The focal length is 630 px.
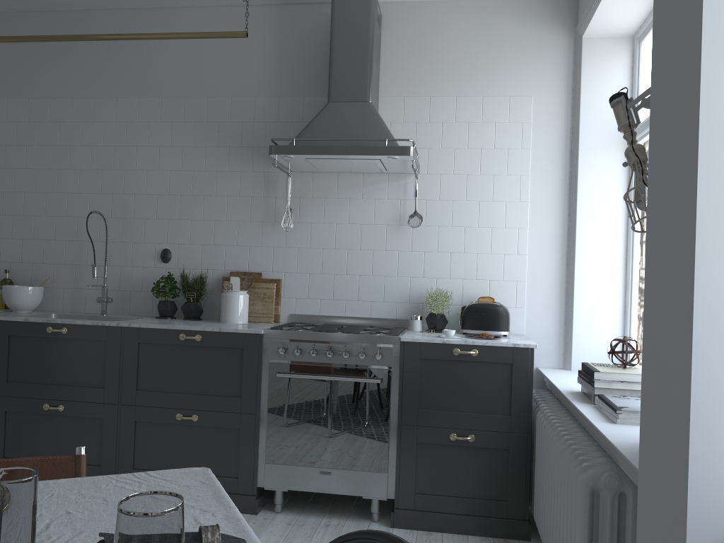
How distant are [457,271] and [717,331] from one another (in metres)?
2.66

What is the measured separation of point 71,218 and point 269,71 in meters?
1.72

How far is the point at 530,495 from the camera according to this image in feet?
11.3

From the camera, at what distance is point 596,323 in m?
3.78

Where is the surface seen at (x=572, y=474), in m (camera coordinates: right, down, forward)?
(0.79, 0.76, 2.35)

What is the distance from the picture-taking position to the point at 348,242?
13.4 feet

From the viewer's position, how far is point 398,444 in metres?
3.41

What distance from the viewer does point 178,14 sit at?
4301mm

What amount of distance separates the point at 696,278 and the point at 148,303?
3.68m

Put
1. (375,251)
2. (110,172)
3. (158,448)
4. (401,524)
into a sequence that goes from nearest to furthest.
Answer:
(401,524) < (158,448) < (375,251) < (110,172)

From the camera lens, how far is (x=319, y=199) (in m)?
4.13

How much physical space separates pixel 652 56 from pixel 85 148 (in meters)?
3.94

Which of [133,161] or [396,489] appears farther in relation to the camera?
[133,161]

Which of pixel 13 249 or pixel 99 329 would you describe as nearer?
pixel 99 329

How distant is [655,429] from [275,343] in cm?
242

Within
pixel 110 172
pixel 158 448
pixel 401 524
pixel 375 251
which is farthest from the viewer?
pixel 110 172

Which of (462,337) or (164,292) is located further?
(164,292)

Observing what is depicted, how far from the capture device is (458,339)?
3.41 metres

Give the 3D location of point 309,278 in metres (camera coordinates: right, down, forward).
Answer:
(-0.35, 0.05, 4.13)

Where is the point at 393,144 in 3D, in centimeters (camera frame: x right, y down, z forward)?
(18, -73, 358)

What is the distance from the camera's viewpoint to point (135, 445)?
3643 mm

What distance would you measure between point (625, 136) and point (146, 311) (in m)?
3.46

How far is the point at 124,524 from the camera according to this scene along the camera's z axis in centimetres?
74
